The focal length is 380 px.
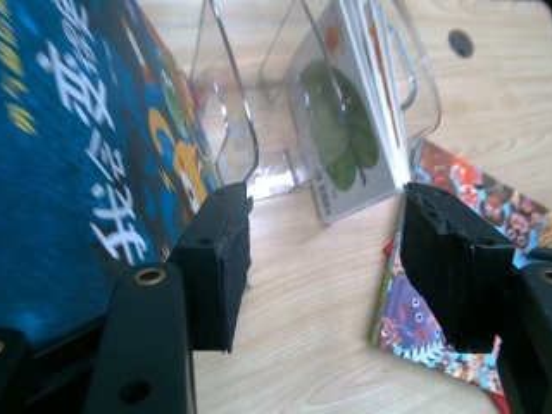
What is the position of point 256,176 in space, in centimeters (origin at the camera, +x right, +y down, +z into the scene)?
(-2.1, -3.2, 39.6)

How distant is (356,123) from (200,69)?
154 mm

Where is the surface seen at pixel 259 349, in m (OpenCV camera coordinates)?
(-0.015, 0.135, 0.356)

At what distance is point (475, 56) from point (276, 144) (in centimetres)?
37.6

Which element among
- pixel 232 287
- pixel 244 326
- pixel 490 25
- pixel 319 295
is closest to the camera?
pixel 232 287

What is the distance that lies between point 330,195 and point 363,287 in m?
0.110

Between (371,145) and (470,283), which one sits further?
(371,145)

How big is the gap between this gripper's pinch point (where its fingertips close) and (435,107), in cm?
24.5

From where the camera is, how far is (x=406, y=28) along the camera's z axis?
0.327m

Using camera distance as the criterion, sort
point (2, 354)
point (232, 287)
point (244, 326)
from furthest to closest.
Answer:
point (244, 326), point (232, 287), point (2, 354)

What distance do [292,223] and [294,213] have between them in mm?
12

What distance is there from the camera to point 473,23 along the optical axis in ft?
1.901

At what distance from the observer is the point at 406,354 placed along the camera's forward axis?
380 millimetres

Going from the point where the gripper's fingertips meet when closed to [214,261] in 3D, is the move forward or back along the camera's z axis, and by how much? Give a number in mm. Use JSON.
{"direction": "back", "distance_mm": 34}

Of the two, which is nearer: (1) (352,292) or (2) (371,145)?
(2) (371,145)

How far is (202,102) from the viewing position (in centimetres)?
37.8

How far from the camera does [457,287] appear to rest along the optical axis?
78mm

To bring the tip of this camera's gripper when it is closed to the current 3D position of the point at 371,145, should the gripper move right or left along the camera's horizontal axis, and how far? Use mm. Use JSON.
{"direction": "right", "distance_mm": 64}

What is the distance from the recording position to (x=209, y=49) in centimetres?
31.3

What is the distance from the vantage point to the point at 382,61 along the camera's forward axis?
0.314 meters

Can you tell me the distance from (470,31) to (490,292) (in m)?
0.631

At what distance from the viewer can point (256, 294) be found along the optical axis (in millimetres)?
367

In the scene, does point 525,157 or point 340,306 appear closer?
point 340,306

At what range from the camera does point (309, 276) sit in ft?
1.276

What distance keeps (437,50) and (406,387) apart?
17.89 inches

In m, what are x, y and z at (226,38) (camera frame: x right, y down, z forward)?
(-0.036, -0.123, 0.275)

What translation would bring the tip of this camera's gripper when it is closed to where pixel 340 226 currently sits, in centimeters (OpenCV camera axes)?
(5.8, 2.0, 30.3)
